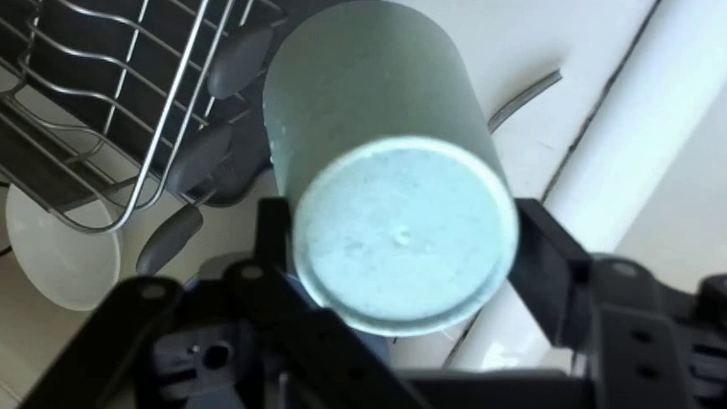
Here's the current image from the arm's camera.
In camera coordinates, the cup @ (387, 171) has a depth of 14.9 centimetres.
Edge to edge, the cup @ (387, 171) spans 5.5 centimetres.
